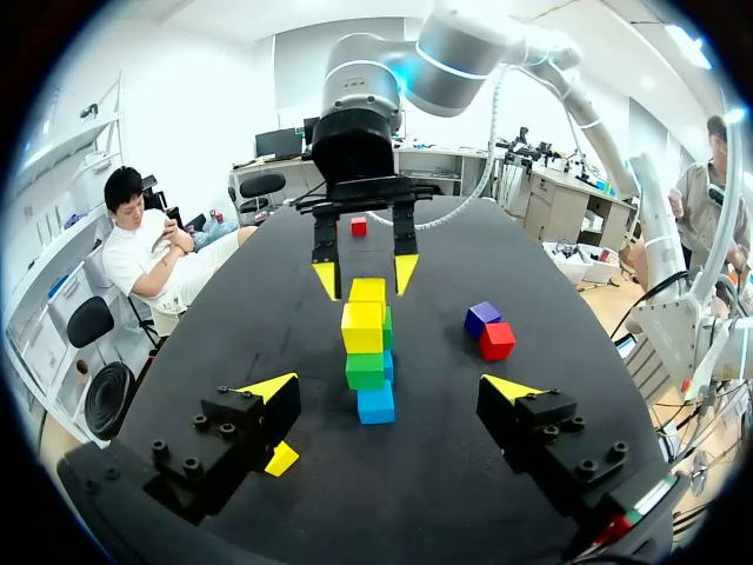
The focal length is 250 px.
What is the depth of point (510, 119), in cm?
225.8
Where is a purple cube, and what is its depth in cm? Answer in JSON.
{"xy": [482, 314], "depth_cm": 27.4}
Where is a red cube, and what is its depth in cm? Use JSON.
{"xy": [498, 338], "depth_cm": 24.5}
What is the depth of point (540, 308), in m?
0.323
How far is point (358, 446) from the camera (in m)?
0.185
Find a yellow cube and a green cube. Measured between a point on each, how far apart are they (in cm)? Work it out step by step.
Yellow cube: pixel (361, 317), depth ≈ 19.3 cm
Green cube: pixel (365, 367), depth ≈ 18.8 cm
Gap across the image ≈ 4.0 cm
Depth gap = 19.3 - 18.8 = 0.5 cm
Distance = √(gap across the image² + depth gap²) = √(4.0² + 0.5²) = 4.0 cm
